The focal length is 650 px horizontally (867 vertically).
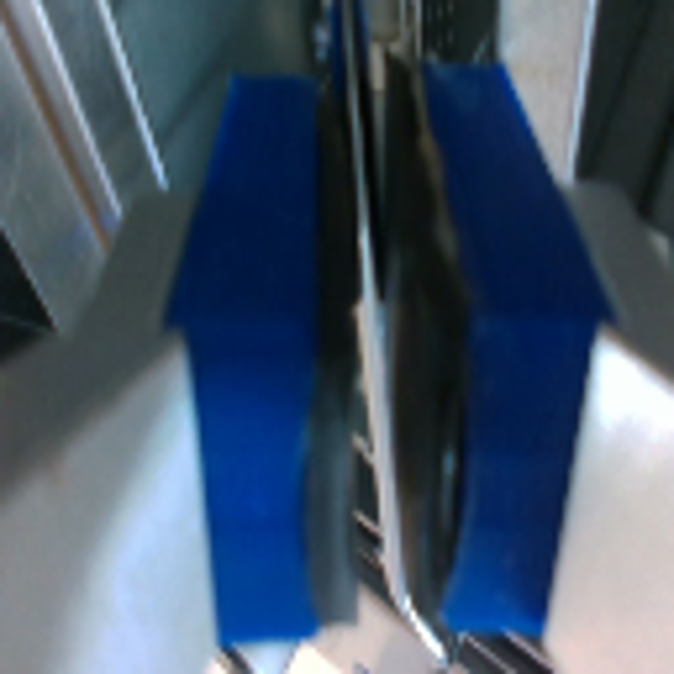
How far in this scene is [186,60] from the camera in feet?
0.535

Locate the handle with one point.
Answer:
[365, 239]

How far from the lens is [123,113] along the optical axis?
0.440ft

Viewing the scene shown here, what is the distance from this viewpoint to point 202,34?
0.165m
